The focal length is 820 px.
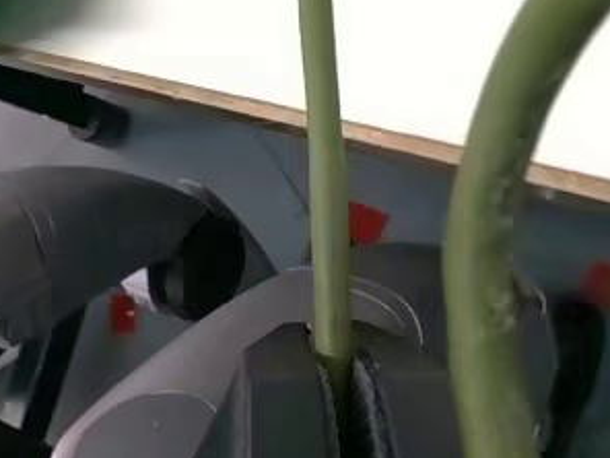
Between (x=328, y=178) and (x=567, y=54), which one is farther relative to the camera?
(x=328, y=178)

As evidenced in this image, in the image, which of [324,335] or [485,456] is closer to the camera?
[485,456]

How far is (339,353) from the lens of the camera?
8.4cm

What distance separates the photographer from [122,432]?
26.2 cm

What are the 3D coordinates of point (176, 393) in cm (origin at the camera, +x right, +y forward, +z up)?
(-4.5, 27.9, -5.7)

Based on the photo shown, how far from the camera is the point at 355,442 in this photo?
7.6 centimetres

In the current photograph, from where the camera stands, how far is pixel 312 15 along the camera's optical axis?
0.306ft

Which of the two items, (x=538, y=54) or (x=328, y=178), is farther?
(x=328, y=178)

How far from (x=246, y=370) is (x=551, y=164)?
0.235 feet

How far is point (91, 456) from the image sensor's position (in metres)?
0.25

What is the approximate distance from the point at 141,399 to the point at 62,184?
0.829ft

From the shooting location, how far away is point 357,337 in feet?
0.28

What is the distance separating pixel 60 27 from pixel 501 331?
0.489 feet

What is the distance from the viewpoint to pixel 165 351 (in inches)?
12.22

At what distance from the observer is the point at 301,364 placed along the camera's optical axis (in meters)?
0.08

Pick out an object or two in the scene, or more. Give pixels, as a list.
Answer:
- wire (310,85)

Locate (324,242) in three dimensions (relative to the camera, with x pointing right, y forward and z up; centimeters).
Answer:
(0.2, 8.9, -0.2)

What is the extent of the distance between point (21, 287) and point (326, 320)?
386mm
